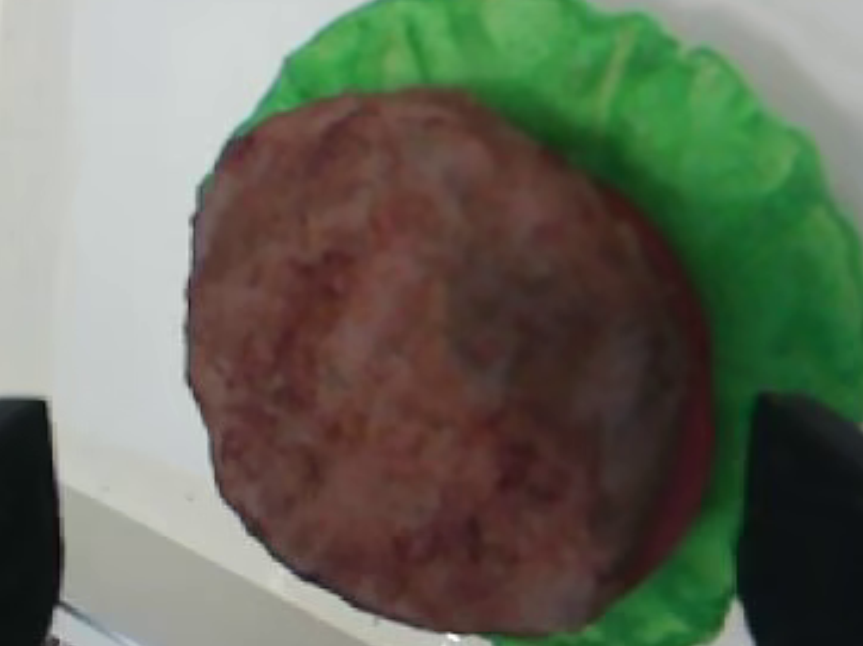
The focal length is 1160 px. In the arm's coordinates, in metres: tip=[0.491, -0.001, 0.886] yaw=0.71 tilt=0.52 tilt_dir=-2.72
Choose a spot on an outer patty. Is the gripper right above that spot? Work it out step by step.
Outer patty: at (439, 353)
Where the gripper would land: (549, 351)
Gap right in the image ≈ -0.015 m
Gap up in the image ≈ -0.002 m
Image right, in the arm's axes = (cos(yaw), sin(yaw)) = (cos(0.71), sin(0.71)) = (0.758, 0.652)
Image up, in the arm's axes = (-sin(yaw), cos(yaw)) = (-0.652, 0.758)
Move = gap right * image right + gap up * image up = -0.015 * (0.758, 0.652) + (-0.002) * (-0.652, 0.758) = (-0.010, -0.011) m
Target = tip + move = (0.491, -0.001) + (-0.010, -0.011) = (0.481, -0.012) m
Distance to move = sqrt((-0.010)^2 + (-0.011)^2) = 0.015 m
Lined up (within 0.02 m)? 0.015 < 0.02, so yes
